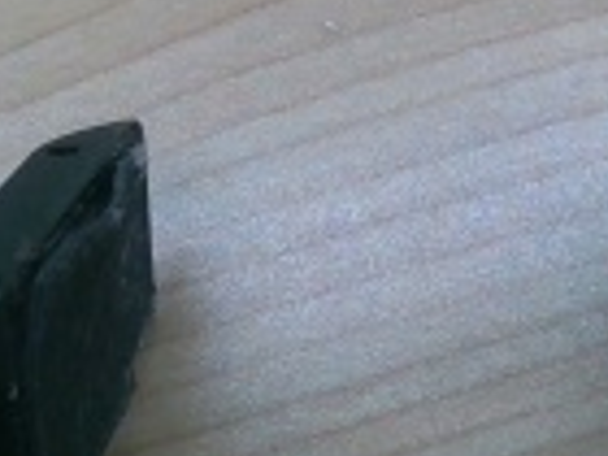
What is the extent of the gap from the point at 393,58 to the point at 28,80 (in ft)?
0.157

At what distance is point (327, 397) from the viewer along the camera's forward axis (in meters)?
0.105

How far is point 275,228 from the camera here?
0.373ft

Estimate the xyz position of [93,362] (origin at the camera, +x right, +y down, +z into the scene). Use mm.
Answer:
(-17, 11, 80)

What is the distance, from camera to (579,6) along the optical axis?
0.412ft

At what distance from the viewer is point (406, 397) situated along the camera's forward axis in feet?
0.344

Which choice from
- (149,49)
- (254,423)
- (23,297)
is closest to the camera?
(23,297)

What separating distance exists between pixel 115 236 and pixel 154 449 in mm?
30

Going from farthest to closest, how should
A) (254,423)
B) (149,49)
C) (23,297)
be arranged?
(149,49), (254,423), (23,297)

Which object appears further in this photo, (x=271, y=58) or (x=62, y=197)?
(x=271, y=58)

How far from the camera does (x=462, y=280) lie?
11.0 centimetres

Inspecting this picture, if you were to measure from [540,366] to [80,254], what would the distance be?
55 mm

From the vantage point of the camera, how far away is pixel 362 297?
0.360 feet

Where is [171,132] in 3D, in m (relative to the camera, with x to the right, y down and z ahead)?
(-0.017, -0.012, 0.120)

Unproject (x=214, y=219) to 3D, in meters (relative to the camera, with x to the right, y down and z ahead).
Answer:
(-0.011, -0.001, 0.115)

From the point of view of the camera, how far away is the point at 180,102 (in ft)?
0.398

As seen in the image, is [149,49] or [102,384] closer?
[102,384]

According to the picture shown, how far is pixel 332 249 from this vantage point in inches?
4.42

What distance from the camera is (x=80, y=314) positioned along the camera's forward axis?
0.077m

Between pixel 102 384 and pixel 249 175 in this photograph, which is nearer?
pixel 102 384

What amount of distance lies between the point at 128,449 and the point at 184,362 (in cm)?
1.1
